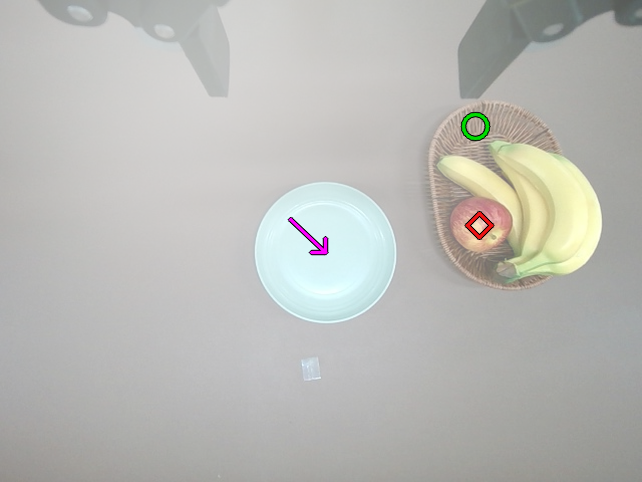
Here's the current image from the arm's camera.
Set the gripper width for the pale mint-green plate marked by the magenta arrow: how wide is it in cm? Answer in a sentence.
I'd estimate 20 cm.

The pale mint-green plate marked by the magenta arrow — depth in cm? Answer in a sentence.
It's about 56 cm away.

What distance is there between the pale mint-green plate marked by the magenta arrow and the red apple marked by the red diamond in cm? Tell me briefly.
Roughly 21 cm in a straight line.

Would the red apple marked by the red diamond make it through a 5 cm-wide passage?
no

